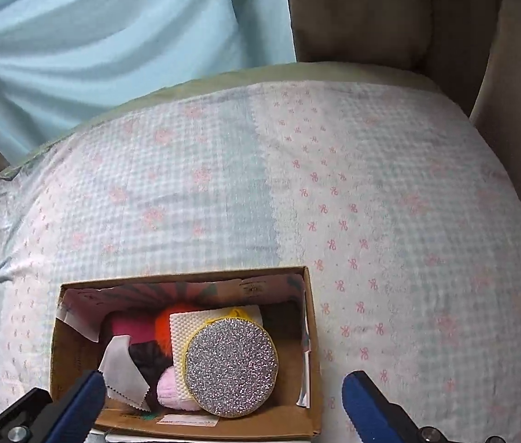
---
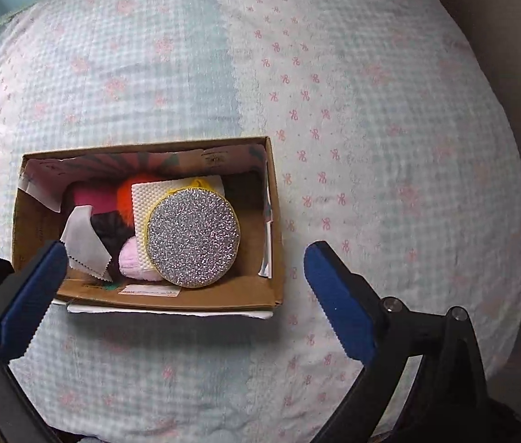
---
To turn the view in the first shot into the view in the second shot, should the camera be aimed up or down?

down

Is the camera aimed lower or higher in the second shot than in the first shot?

lower

